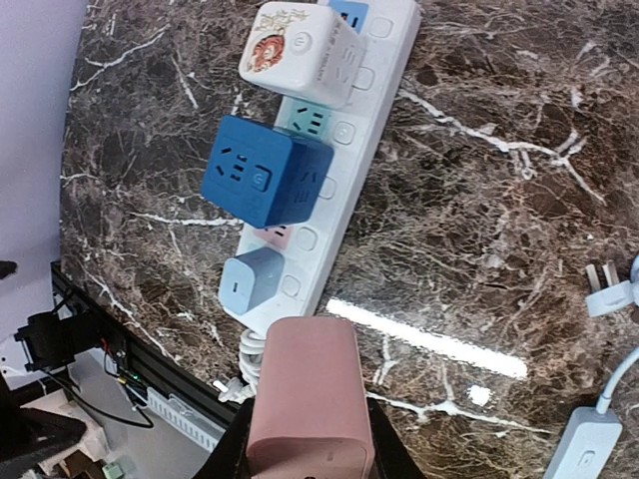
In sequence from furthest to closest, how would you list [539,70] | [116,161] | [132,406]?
[132,406]
[116,161]
[539,70]

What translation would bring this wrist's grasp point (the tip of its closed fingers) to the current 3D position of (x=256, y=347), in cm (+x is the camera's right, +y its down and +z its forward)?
(-5.0, 4.7, 20.8)

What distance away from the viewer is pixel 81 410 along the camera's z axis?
2.046 ft

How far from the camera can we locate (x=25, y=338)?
14.14 inches

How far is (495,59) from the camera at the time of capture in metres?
0.201

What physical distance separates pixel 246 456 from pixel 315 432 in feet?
0.074

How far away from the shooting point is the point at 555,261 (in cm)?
20.4

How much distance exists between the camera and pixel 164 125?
35.8 cm

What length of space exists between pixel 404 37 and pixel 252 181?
14.6 cm

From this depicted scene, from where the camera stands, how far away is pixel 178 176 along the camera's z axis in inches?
14.01

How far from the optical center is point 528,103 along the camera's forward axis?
0.196 m

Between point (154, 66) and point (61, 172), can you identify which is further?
point (61, 172)

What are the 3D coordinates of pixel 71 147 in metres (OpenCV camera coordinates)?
(-0.413, -0.162, 0.479)

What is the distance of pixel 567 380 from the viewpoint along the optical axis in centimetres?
20.5

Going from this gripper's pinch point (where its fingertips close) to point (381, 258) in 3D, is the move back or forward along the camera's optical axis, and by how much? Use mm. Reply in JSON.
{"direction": "forward", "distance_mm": 172}

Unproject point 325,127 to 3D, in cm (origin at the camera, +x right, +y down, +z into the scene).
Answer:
(1.2, -8.2, 23.8)

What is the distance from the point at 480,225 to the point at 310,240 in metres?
0.128

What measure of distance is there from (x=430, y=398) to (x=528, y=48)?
292mm

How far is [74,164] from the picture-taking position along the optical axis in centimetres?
47.9

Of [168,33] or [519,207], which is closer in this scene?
[519,207]

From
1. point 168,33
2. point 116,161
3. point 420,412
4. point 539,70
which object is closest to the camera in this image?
point 539,70

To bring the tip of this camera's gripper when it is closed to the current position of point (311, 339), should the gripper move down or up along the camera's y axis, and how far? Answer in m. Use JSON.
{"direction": "up", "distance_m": 0.026}

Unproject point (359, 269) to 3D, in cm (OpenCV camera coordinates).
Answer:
(4.1, 2.4, 27.6)

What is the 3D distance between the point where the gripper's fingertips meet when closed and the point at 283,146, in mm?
145

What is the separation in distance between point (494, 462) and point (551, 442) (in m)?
0.057

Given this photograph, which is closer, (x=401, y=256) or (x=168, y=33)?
(x=401, y=256)

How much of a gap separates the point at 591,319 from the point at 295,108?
281 millimetres
